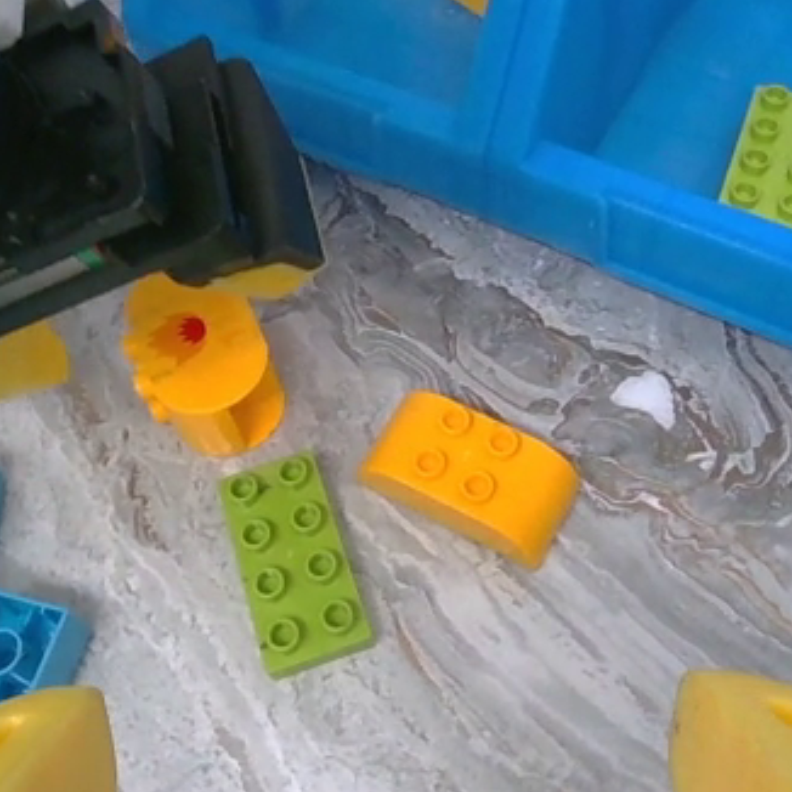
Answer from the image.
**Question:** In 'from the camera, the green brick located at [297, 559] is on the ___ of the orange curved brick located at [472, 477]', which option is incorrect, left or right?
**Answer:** right

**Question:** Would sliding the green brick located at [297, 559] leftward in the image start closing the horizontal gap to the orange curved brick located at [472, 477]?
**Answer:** no

